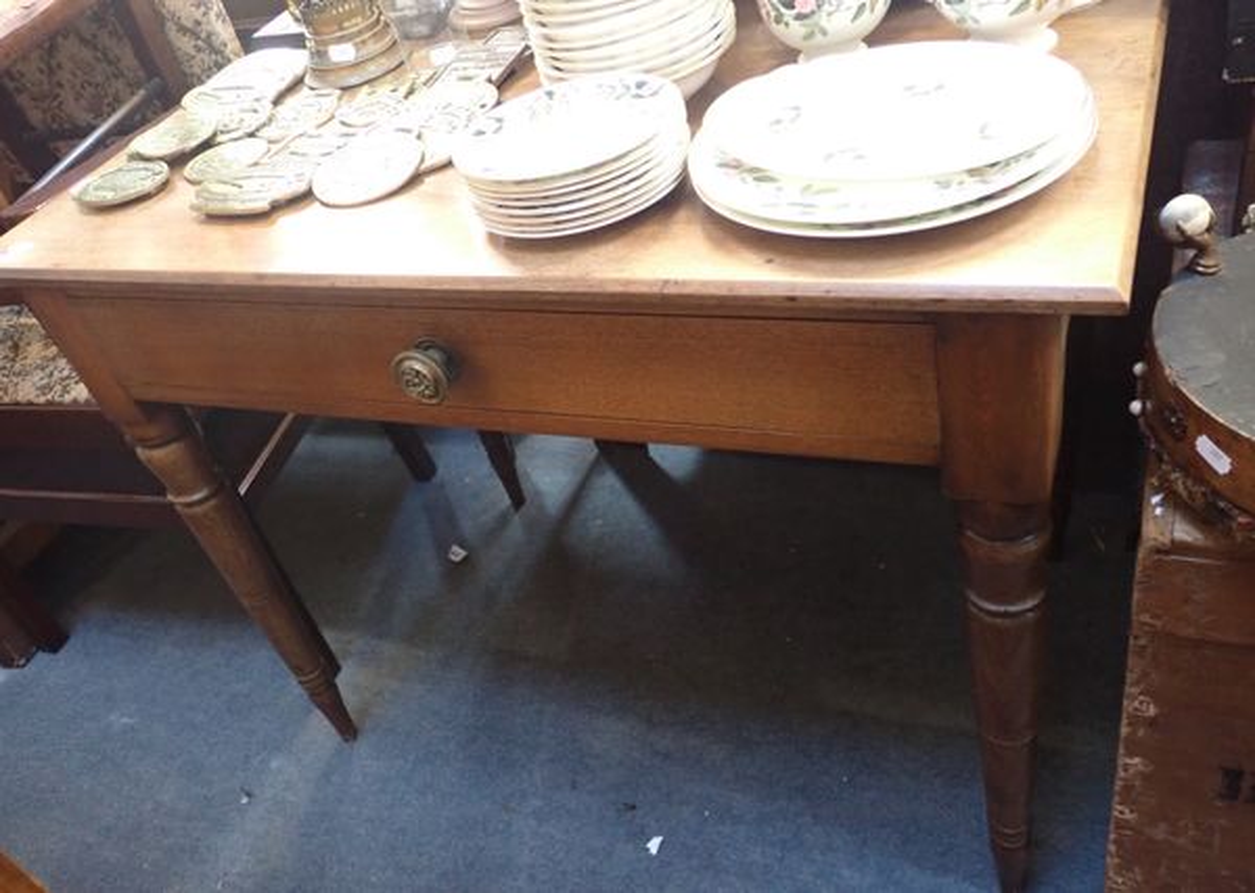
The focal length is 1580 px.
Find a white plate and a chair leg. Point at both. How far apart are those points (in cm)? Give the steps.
White plate: pixel (860, 195), depth ≈ 127.5 cm
Chair leg: pixel (505, 465), depth ≈ 240.4 cm
Gap across the image ≈ 43.9 cm
Depth gap = 240.4 - 127.5 = 112.9 cm
Distance = sqrt(gap across the image^2 + depth gap^2) = sqrt(43.9^2 + 112.9^2) = 121.1 cm
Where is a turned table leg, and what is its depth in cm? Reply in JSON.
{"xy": [203, 511], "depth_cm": 179.7}
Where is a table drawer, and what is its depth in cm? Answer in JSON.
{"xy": [549, 371], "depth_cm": 143.9}
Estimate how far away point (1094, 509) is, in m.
2.135
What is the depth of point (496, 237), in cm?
141.6
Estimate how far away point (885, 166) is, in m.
1.280
